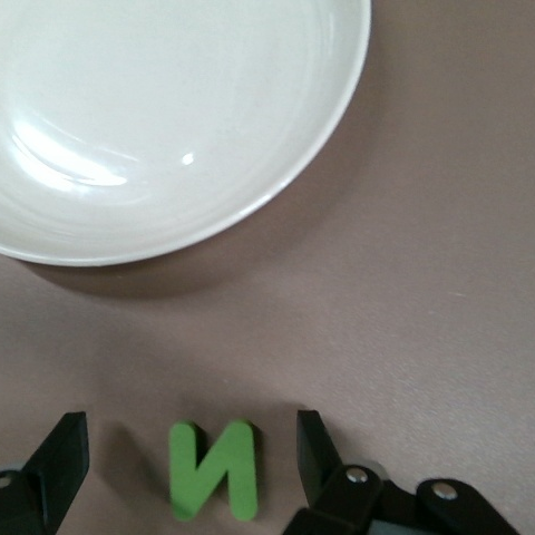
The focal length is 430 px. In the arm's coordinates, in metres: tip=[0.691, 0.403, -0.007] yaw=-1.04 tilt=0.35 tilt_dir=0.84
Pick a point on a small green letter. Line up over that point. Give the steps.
Small green letter: pixel (196, 473)
Going straight down, the gripper lands at: (191, 426)
Gap right in the image ≈ 0.004 m
Gap up in the image ≈ -0.014 m
Image right, in the arm's axes = (cos(yaw), sin(yaw)) = (cos(-1.04), sin(-1.04)) = (0.506, -0.862)
Image up, in the arm's axes = (-sin(yaw), cos(yaw)) = (0.862, 0.506)
Move = gap right × image right + gap up × image up = 0.004 × (0.506, -0.862) + (-0.014) × (0.862, 0.506) = (-0.010, -0.011) m
Goal = tip + move = (0.691, 0.403) + (-0.010, -0.011) = (0.681, 0.392) m
Length of the move = √((-0.010)² + (-0.011)²) = 0.015 m
Already lined up (within 0.02 m)? 0.015 < 0.02, so yes
